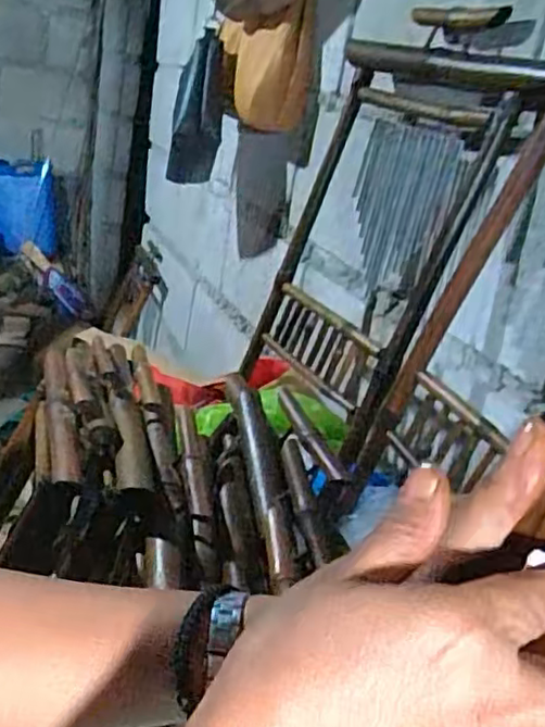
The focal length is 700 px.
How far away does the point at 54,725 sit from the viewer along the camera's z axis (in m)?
0.274

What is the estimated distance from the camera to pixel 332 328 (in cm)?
93.1

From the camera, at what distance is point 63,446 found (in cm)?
72.8

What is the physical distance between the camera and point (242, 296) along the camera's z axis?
1555 mm

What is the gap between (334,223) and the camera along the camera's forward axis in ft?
3.778

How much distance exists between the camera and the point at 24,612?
0.956ft

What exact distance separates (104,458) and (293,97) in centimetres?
76.7

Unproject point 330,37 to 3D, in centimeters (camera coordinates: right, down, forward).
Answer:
(7.5, -48.7, 115.4)

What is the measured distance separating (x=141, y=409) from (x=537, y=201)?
44.6 centimetres

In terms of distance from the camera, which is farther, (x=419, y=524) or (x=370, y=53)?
(x=370, y=53)

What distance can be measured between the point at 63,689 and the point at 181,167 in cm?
115.4

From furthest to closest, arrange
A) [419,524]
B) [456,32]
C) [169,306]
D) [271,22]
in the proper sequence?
[169,306], [271,22], [456,32], [419,524]

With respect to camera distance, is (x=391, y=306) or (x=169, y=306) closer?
(x=391, y=306)

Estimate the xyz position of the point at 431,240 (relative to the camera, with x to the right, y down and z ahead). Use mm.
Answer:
(181, -141, 905)

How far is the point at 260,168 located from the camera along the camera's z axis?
4.424 ft

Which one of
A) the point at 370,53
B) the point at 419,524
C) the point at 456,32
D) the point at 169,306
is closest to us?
the point at 419,524

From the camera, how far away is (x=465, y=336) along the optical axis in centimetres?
86.9

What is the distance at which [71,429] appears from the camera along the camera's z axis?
0.732 m

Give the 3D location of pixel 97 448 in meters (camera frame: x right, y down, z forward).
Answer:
(-0.192, 0.093, 0.726)

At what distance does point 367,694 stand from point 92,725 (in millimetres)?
147

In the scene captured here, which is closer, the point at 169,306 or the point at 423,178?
the point at 423,178

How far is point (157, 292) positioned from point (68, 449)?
1351 millimetres

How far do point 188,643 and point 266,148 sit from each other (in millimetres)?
1145
